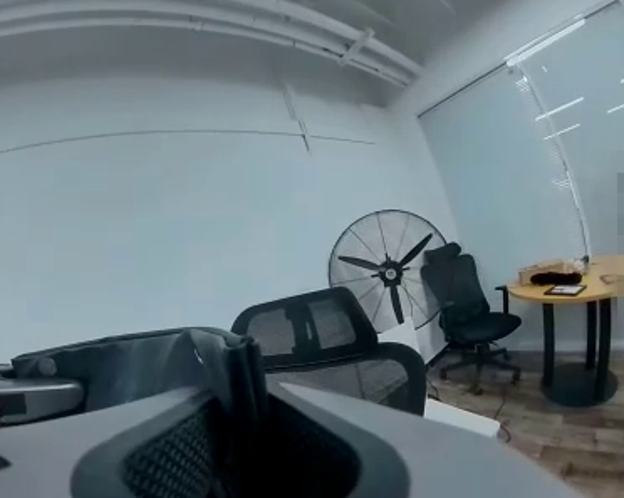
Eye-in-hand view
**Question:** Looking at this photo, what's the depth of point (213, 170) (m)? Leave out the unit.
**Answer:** 1.41

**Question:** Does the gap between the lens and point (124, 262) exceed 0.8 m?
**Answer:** yes

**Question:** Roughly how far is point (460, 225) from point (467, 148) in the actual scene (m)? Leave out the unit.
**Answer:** 0.73

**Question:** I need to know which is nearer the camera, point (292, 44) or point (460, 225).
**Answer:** point (292, 44)

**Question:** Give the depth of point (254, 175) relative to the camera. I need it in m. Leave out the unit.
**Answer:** 1.57

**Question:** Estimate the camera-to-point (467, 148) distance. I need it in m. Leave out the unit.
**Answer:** 2.30

